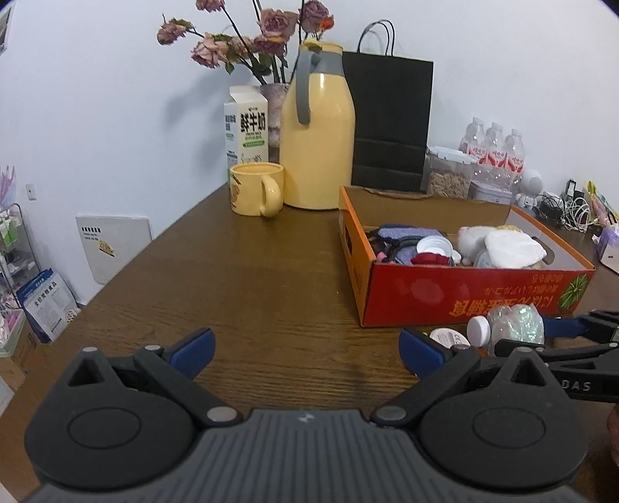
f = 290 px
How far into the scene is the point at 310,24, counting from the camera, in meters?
That's 0.408 m.
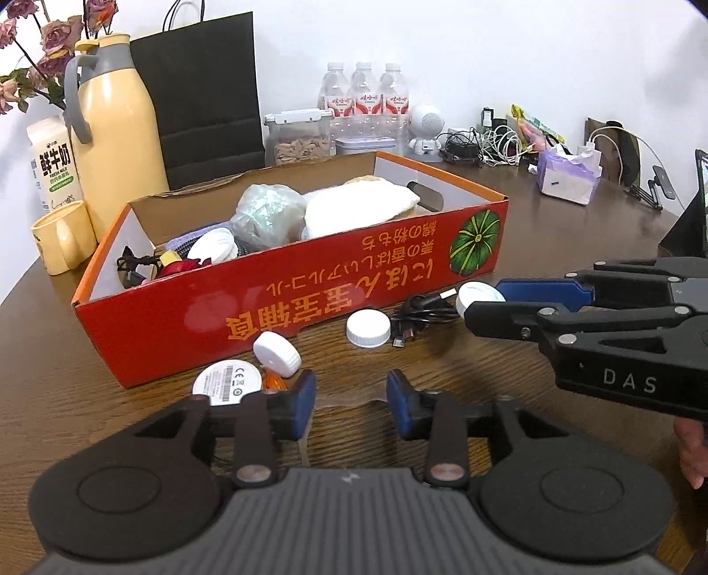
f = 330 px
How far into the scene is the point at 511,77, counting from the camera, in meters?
That's 0.679 m.
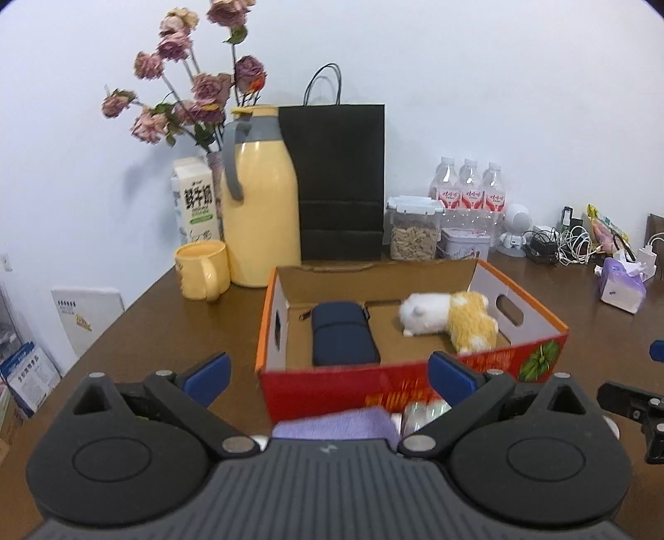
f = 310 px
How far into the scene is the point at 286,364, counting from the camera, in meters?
That's 0.347 m.
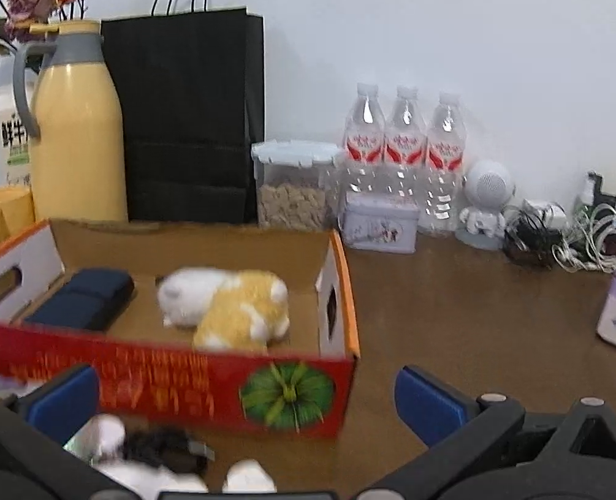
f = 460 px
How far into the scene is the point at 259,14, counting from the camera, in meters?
That's 0.662 m.
